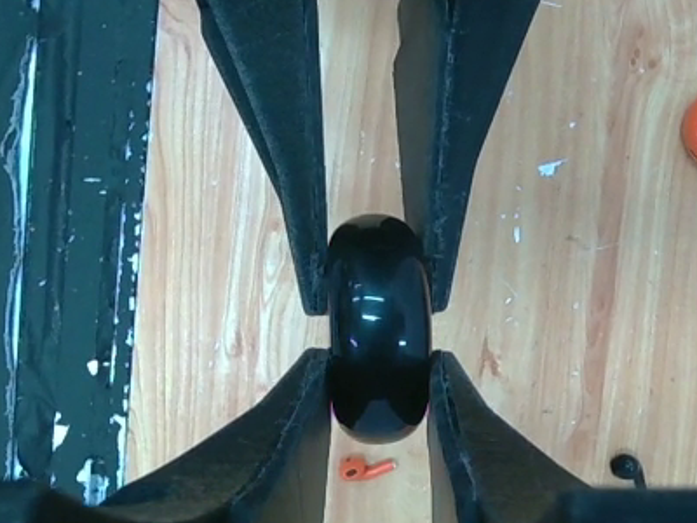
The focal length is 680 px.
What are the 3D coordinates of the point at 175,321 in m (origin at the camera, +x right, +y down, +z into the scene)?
(-0.097, 0.034, 0.393)

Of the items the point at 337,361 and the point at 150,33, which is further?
the point at 150,33

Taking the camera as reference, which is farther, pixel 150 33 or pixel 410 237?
pixel 150 33

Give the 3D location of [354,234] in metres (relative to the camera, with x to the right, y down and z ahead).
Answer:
(0.002, -0.006, 0.143)

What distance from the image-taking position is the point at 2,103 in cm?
38.7

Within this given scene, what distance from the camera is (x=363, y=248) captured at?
0.457ft

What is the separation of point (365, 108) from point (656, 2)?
0.584ft

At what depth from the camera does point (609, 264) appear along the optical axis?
1.258 ft

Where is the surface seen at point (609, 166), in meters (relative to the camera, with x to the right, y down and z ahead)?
(0.151, -0.055, 0.381)

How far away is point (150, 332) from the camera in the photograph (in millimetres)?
393

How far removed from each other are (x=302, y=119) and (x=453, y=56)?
2.9cm

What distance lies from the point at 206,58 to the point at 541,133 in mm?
192

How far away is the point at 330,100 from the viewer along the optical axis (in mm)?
384

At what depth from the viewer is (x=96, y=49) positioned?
38.6cm

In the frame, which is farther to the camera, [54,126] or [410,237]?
[54,126]

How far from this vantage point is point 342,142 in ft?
1.264

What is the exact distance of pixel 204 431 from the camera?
15.55 inches

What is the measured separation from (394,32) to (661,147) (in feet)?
0.548

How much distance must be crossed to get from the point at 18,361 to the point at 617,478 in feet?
1.156

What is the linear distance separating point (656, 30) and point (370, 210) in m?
0.194

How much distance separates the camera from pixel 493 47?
0.392 feet
